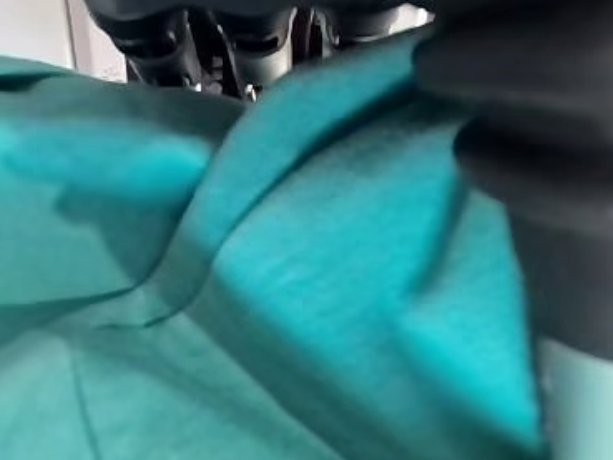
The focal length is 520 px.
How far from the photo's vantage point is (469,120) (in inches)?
3.38

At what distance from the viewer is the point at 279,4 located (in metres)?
0.101

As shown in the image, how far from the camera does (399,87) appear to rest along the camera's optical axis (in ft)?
0.311

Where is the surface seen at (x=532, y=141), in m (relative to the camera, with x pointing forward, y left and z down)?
(0.072, -0.031, -0.012)

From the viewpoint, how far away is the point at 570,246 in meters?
0.077

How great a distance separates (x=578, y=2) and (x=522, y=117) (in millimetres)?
15

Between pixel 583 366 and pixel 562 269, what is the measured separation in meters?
0.019

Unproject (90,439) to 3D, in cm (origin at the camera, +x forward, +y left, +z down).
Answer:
(10.3, 4.3, 4.2)

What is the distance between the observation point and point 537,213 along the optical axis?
2.97 inches

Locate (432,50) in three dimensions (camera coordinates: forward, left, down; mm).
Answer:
(76, -18, -26)

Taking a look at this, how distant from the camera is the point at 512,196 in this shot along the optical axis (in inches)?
3.01

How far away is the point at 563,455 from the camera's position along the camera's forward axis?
0.090 m

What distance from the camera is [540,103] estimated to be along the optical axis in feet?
0.222

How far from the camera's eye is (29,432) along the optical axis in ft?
0.347
